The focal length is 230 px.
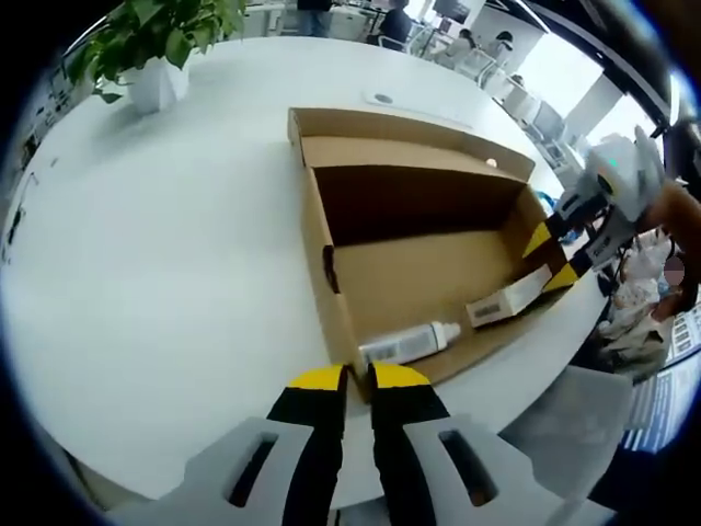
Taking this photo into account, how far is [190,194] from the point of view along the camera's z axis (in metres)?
0.21

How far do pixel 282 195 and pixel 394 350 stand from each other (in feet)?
0.63

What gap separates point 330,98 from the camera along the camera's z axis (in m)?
0.35

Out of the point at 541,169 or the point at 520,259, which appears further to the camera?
the point at 541,169

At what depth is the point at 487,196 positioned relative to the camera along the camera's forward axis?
24.2cm

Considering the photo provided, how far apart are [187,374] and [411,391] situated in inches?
7.37

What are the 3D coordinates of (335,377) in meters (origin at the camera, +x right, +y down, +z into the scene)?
(-0.010, 0.050, 0.091)

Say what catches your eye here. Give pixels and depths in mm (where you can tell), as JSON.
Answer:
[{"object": "potted plant", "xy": [153, 48]}, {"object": "big white round desk", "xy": [165, 274], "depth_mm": 169}]

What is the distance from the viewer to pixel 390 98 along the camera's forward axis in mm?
405

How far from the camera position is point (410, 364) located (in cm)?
17.2

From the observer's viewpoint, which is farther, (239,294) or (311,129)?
(311,129)

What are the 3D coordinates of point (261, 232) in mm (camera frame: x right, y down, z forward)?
(-96, -28, 214)

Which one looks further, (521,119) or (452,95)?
(521,119)

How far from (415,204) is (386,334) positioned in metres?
0.12

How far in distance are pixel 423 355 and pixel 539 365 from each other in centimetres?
23.5

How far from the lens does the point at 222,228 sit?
0.670 feet

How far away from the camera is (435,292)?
0.751 feet

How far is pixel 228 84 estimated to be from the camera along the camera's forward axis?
31.4 centimetres
